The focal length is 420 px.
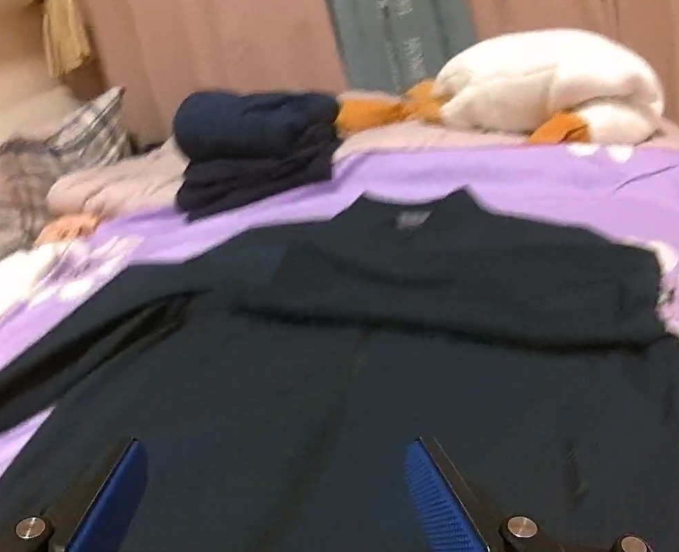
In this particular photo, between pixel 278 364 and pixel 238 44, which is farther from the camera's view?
pixel 238 44

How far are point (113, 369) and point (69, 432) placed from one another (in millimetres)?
84

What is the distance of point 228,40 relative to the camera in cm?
130.5

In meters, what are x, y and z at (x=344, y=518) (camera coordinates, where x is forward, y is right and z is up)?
(0.197, 0.006, -0.126)

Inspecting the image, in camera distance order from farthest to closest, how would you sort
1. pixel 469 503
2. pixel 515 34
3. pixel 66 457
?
pixel 515 34 → pixel 66 457 → pixel 469 503

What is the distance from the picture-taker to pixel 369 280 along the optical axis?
0.415 m

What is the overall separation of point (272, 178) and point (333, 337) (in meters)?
0.424

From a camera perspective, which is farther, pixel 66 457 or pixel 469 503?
pixel 66 457

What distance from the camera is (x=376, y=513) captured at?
0.647 feet

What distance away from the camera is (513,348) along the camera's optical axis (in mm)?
289

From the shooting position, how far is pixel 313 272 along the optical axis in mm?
447

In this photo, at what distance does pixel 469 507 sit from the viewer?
77 mm

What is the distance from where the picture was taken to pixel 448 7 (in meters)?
1.087

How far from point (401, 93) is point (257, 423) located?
1.276 m

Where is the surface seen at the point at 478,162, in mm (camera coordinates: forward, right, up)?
(631, 223, 182)

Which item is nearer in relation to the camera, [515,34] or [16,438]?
[16,438]

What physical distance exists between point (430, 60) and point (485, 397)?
1.247 meters

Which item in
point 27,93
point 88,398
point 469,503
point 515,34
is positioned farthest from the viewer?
point 27,93

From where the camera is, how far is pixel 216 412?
291 mm

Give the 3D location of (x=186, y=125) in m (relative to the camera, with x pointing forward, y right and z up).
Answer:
(0.743, -0.283, 0.299)

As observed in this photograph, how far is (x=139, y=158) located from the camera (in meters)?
1.094

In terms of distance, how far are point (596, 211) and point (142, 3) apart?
1.630 meters

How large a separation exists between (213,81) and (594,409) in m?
1.546
